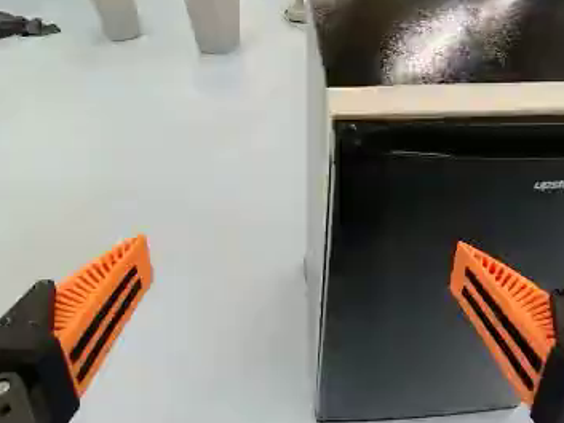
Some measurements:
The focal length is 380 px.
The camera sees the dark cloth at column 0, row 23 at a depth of 92.1 in.
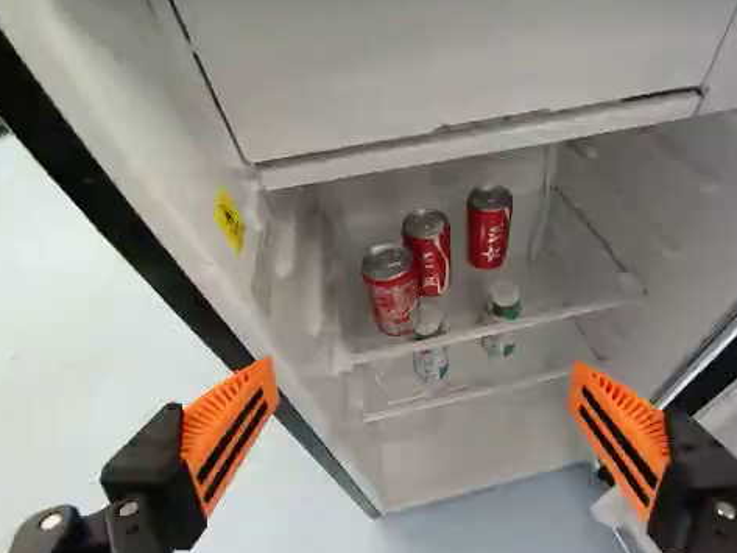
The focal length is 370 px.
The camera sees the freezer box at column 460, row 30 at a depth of 8.2 in.
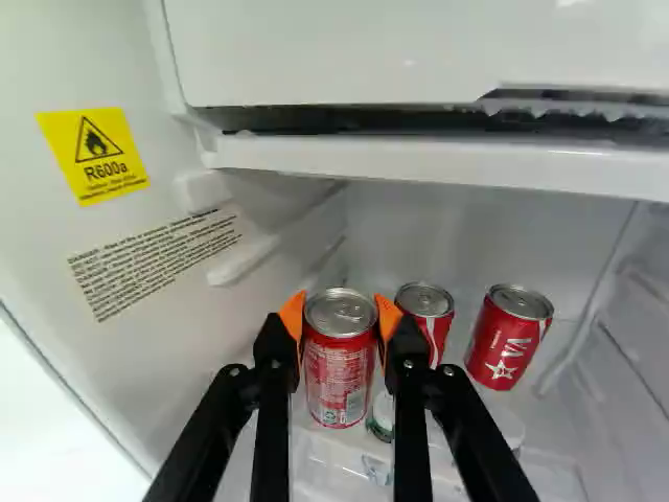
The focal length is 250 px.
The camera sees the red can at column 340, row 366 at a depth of 6.7 in.
